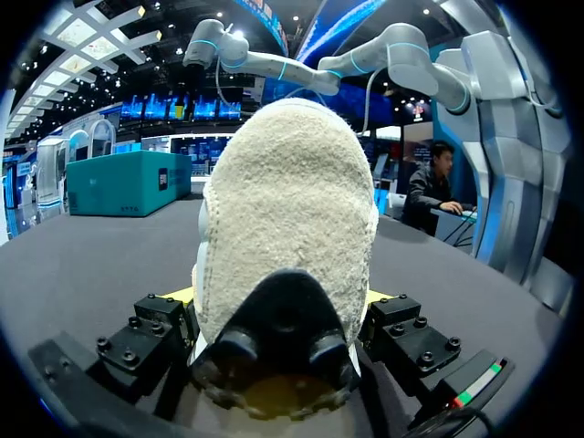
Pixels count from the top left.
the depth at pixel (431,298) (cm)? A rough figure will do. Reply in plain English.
Looking through the camera, pixel (431,298) is about 14 cm away.

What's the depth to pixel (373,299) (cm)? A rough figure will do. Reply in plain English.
From the viewpoint of this photo, pixel (373,299) is 8 cm away.

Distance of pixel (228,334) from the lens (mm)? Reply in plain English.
The distance between the lens and pixel (228,334) is 49 mm.

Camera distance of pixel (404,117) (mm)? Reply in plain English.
Looking through the camera, pixel (404,117) is about 3834 mm away.

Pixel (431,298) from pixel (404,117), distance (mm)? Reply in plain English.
Going straight from pixel (431,298) to pixel (404,117) covers 5456 mm.

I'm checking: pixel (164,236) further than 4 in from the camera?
Yes.

